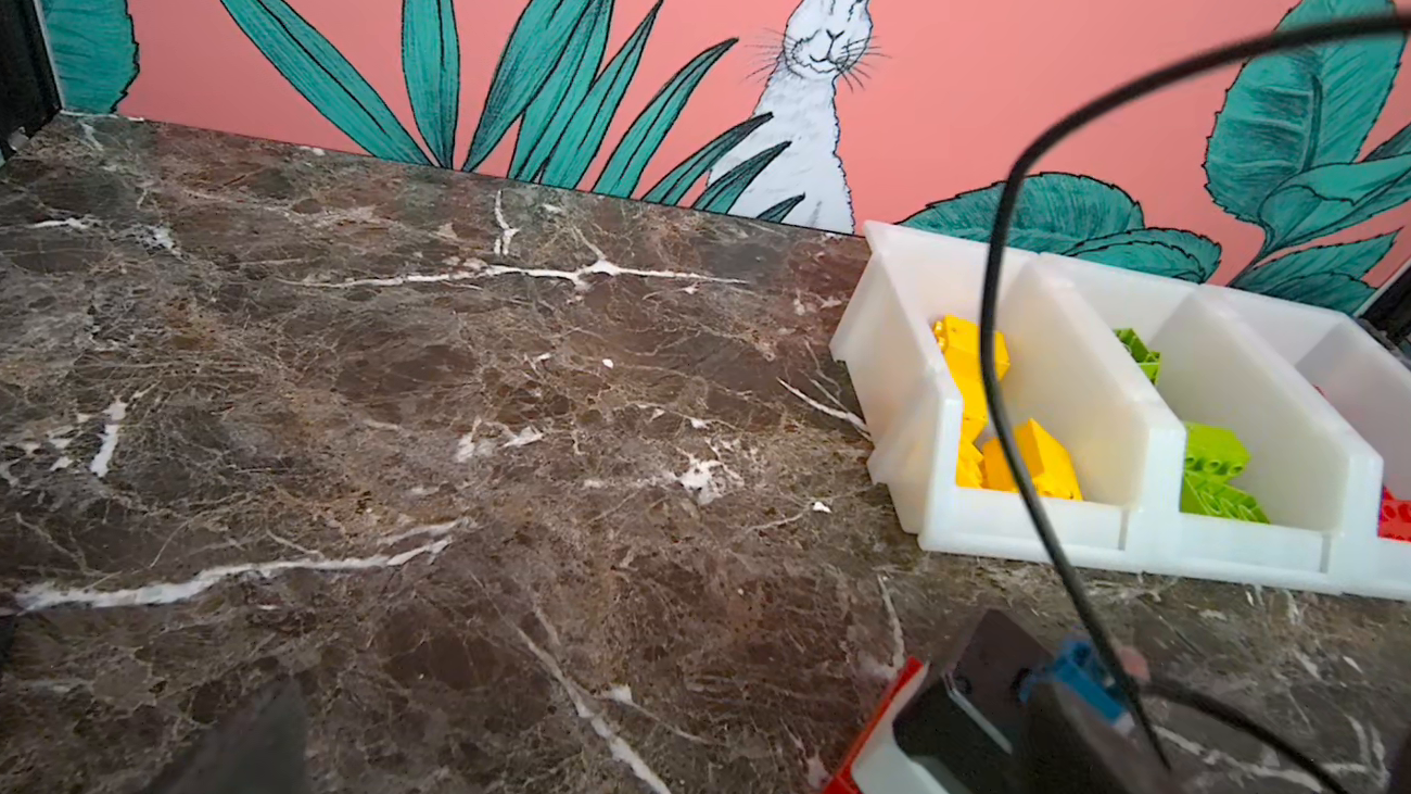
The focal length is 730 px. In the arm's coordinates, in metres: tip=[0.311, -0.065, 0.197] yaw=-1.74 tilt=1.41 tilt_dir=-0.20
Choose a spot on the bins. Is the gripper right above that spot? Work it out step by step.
Bins: at (1232, 550)
Going straight down, the gripper lands: below the picture
Gap right in the picture: about 0.333 m
Gap up in the picture: about 0.183 m
Picture right, in the arm's axes = (cos(yaw), sin(yaw)) = (cos(-1.74), sin(-1.74)) = (-0.168, -0.986)
Picture up, in the arm's axes = (-sin(yaw), cos(yaw)) = (0.986, -0.168)
Move = gap right * picture right + gap up * picture up = 0.333 * (-0.168, -0.986) + 0.183 * (0.986, -0.168) = (0.124, -0.359) m
New position = tip + move = (0.311, -0.065) + (0.124, -0.359) = (0.435, -0.424) m
Length of the move = sqrt(0.124^2 + (-0.359)^2) = 0.380 m
Lined up (within 0.02 m)? 0.380 >= 0.02, so no
